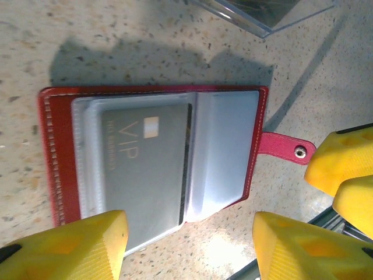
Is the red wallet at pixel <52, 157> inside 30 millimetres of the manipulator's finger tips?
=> no
